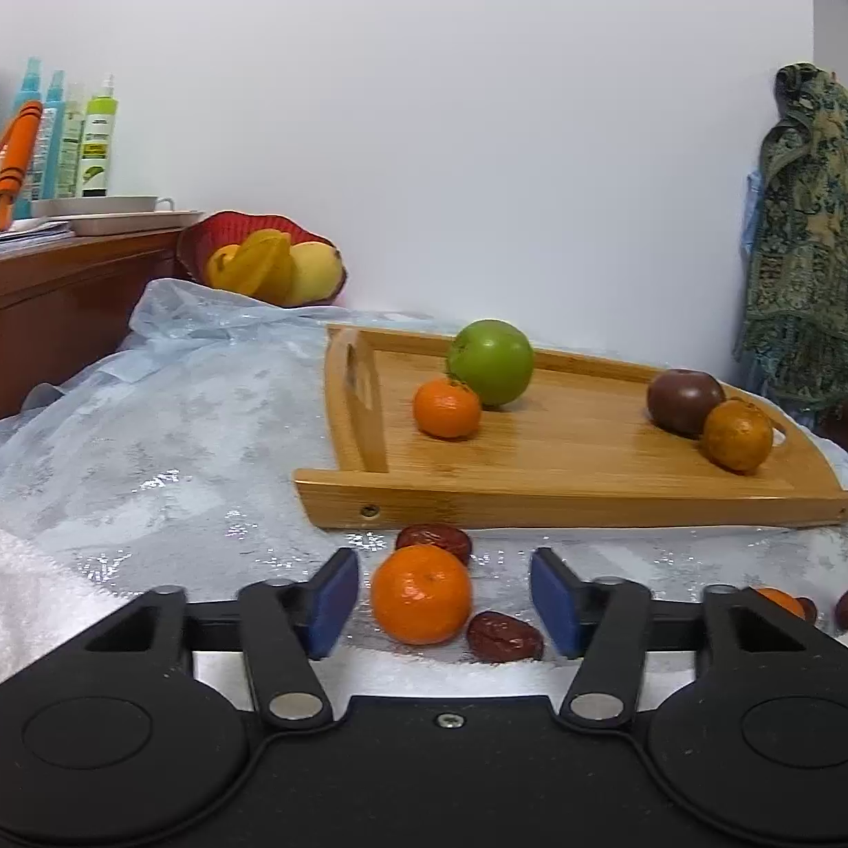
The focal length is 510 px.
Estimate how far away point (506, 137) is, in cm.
69.1
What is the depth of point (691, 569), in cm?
23.5
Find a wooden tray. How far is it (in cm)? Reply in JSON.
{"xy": [575, 454], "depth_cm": 31.2}
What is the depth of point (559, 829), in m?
0.040
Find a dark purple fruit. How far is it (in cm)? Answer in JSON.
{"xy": [683, 399], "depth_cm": 36.2}
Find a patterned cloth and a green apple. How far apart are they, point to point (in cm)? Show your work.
Patterned cloth: at (847, 258), depth ≈ 70.8 cm
Green apple: at (492, 352), depth ≈ 32.8 cm
Offset in the image plane ≈ 77.0 cm
Depth offset = 70.8 − 32.8 = 38.0 cm
Straight-line distance = √(offset in the image plane² + depth offset²) = √(77.0² + 38.0²) = 85.9 cm
